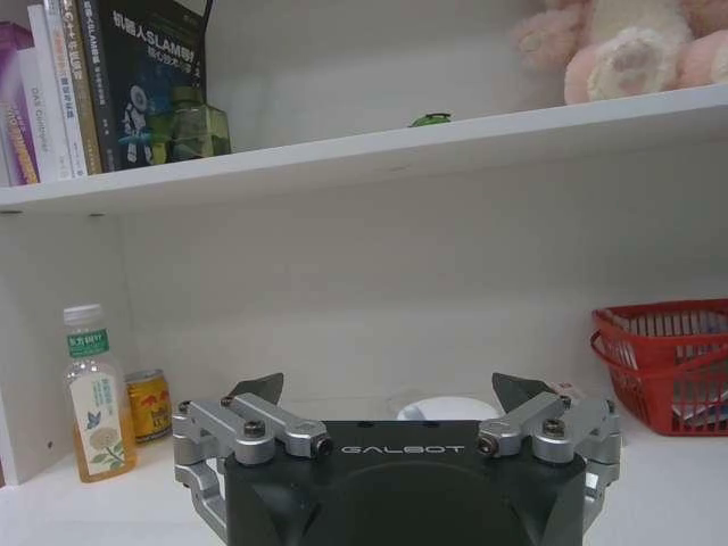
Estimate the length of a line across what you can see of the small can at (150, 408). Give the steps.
Physical size ≈ 9.3 cm
Edges: (144, 370), (156, 438)
Size in pixels = √((156 - 144)² + (438 - 370)²) = 69 px
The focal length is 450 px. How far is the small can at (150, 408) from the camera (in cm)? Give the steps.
Distance from the camera = focal length × physical size / size in pixels = 450 × 9.3 / 69 = 60.7 cm
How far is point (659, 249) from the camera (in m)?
0.605
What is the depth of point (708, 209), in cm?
59.0
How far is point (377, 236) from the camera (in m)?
0.665
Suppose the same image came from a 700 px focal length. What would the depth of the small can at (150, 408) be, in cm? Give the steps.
Distance from the camera = focal length × physical size / size in pixels = 700 × 9.3 / 69 = 94.3 cm
